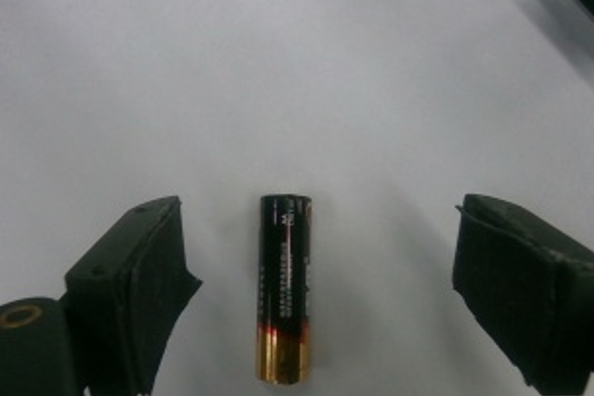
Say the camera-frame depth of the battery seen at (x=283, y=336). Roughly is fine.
~11 centimetres
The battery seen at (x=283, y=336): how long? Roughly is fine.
~5 centimetres
